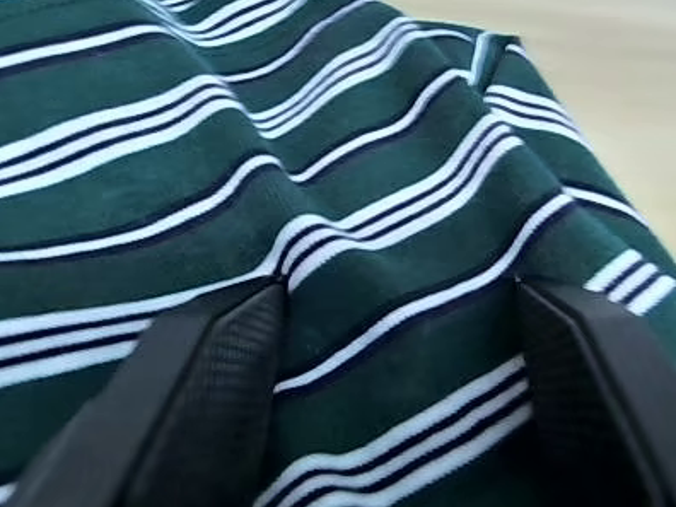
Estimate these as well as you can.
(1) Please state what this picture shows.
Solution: The picture shows a close view of a dark green fabric with white and navy stripes, with two black gripper fingers in front of it.
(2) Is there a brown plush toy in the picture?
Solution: No, there is no brown plush toy in view.
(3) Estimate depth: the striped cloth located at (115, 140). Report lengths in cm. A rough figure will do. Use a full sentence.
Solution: Relative to the camera, the striped cloth located at (115, 140) sits at a depth of 12 cm.
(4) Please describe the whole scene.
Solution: A dark green cloth with white and dark navy stripes fills most of the view, with soft folds running across it. Two black gripper fingers extend from the lower part of the picture over the fabric. A pale beige surface is visible at the upper right.
